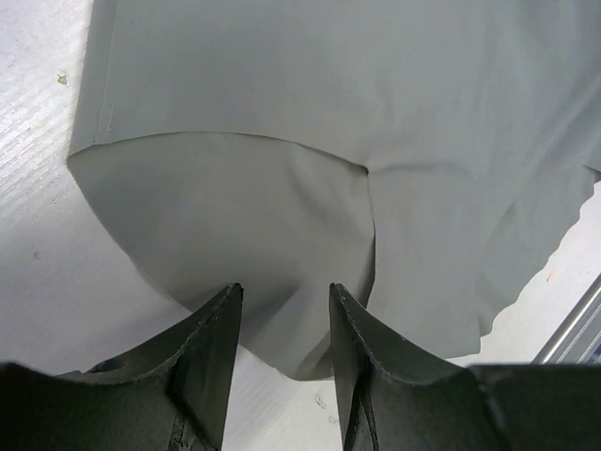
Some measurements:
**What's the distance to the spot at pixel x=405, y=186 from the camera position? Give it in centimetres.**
Around 17.9 centimetres.

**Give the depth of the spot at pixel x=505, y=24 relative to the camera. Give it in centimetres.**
Around 18.3 centimetres.

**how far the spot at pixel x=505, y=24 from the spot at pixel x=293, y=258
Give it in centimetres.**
15.9 centimetres

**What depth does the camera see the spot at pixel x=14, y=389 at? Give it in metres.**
I'd say 0.033 metres.

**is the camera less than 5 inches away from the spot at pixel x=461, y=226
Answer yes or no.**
no

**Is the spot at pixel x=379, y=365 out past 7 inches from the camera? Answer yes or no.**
no

